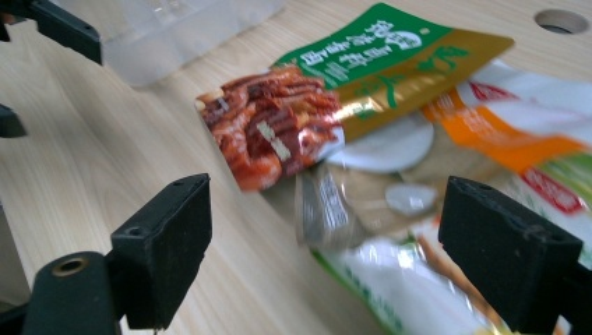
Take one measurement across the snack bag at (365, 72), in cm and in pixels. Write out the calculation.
True size: about 22.6 cm
Opposite edges: (219, 149), (452, 28)
Apparent size = sqrt((452 - 219)^2 + (149 - 28)^2) = 263 px
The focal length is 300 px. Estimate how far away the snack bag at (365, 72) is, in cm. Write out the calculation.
Distance = focal length * true size / apparent size = 300 * 22.6 / 263 = 25.8 cm
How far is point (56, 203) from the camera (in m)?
0.24
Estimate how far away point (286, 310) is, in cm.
17.9
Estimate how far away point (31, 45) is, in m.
0.38
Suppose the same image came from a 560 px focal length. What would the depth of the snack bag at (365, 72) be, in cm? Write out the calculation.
Distance = focal length * true size / apparent size = 560 * 22.6 / 263 = 48.1 cm
